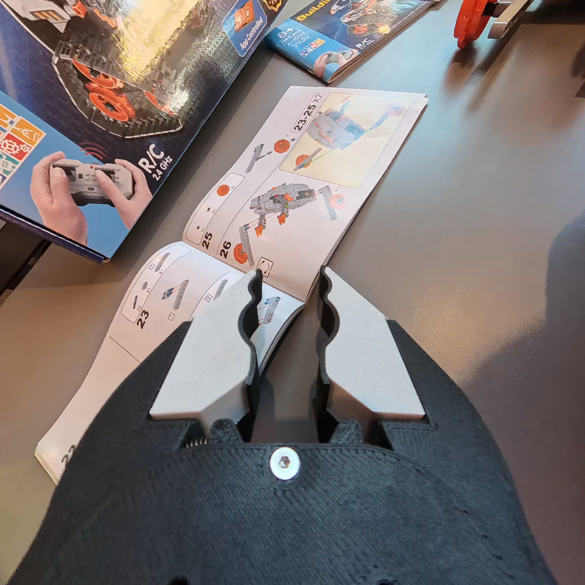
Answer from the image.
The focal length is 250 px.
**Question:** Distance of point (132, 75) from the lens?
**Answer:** roughly 7.1 inches

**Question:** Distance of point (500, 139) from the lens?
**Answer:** roughly 6.2 inches

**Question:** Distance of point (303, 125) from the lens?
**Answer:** roughly 8.3 inches

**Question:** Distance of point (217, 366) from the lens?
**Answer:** roughly 3.0 inches

